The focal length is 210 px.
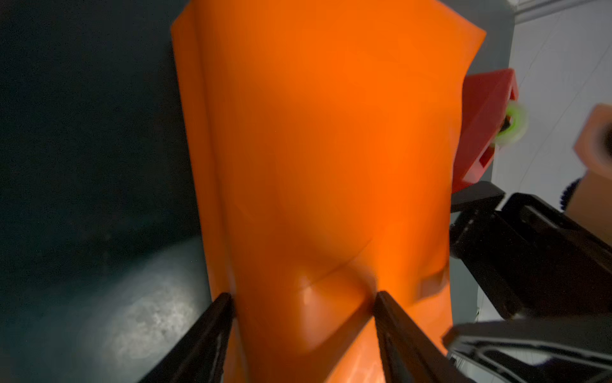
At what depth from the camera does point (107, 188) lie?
90mm

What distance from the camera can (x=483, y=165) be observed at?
265mm

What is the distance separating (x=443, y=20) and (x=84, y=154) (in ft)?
0.51

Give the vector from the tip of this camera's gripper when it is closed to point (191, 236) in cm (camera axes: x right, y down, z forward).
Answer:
(-5.9, -2.6, 1.8)

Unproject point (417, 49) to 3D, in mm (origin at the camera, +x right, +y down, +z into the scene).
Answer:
(45, -51, 85)

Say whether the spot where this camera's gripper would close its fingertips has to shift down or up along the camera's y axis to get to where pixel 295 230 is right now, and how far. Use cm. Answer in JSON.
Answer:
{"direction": "up", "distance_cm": 3.7}

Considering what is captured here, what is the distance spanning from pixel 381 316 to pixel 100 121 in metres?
0.14

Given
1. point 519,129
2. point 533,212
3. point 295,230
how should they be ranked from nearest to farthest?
point 295,230
point 533,212
point 519,129

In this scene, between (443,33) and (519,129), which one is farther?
(519,129)

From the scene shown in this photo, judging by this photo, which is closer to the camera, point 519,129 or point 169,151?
point 169,151

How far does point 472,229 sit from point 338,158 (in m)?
0.17

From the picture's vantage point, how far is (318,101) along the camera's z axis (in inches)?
2.59

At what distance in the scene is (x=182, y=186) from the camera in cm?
10.8

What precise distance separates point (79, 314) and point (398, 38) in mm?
165

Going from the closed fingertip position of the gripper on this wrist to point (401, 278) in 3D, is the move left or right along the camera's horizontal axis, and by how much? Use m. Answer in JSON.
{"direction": "right", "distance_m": 0.049}

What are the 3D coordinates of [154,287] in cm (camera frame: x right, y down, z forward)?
(-7.4, 4.7, 10.6)

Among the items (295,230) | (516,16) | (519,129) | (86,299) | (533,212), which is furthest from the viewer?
(516,16)

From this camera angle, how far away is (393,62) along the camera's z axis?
3.10 inches

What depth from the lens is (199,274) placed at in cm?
11.9

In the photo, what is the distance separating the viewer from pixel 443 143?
108 mm

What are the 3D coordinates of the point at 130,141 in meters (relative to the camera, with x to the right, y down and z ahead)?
(-0.075, -0.019, 0.093)

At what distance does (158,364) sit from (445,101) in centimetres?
14.5

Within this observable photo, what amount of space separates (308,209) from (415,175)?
59 millimetres

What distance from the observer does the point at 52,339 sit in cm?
8.6

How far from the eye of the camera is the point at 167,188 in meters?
0.10

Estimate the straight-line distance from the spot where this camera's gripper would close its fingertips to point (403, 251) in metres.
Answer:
0.05

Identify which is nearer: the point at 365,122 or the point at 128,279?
the point at 365,122
